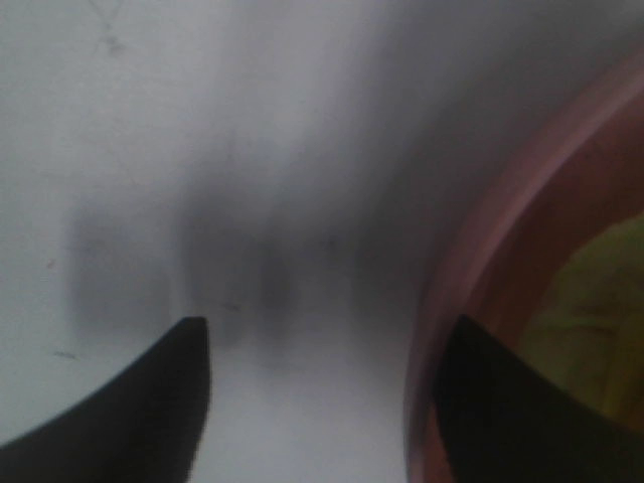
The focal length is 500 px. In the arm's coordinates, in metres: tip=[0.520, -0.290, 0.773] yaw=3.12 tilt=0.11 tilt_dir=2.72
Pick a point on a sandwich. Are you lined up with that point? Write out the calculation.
Sandwich: pixel (595, 312)
Where the gripper would land: (315, 317)
Gap right in the picture: about 0.061 m
Gap up in the picture: about 0.013 m
Picture right, in the arm's axes = (cos(yaw), sin(yaw)) = (cos(3.12), sin(3.12)) = (-1.000, 0.022)
Picture up, in the arm's axes = (-sin(yaw), cos(yaw)) = (-0.022, -1.000)
Move = gap right * picture right + gap up * picture up = 0.061 * (-1.000, 0.022) + 0.013 * (-0.022, -1.000) = (-0.061, -0.012) m
New position = tip + move = (0.520, -0.290) + (-0.061, -0.012) = (0.459, -0.302) m
Length of the move = sqrt((-0.061)^2 + (-0.012)^2) = 0.062 m
Lined up (within 0.02 m)? 0.062 >= 0.02, so no
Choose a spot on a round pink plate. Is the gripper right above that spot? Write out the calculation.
Round pink plate: pixel (473, 253)
Where the gripper would land: (315, 317)
Gap right in the picture: about 0.038 m
Gap up in the picture: about 0.022 m
Picture right, in the arm's axes = (cos(yaw), sin(yaw)) = (cos(3.12), sin(3.12)) = (-1.000, 0.022)
Picture up, in the arm's axes = (-sin(yaw), cos(yaw)) = (-0.022, -1.000)
Move = gap right * picture right + gap up * picture up = 0.038 * (-1.000, 0.022) + 0.022 * (-0.022, -1.000) = (-0.038, -0.021) m
New position = tip + move = (0.520, -0.290) + (-0.038, -0.021) = (0.482, -0.311) m
Length of the move = sqrt((-0.038)^2 + (-0.021)^2) = 0.043 m
Lined up (within 0.02 m)? 0.043 >= 0.02, so no
